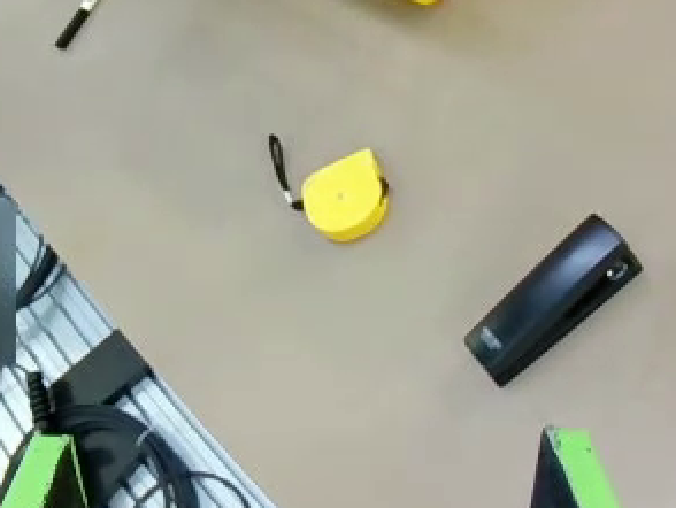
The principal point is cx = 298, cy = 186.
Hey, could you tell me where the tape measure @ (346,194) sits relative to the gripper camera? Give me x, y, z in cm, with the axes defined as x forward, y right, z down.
(59.4, 3.4, 0.4)

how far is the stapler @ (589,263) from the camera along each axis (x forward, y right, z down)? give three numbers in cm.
(46.7, 17.1, 4.4)

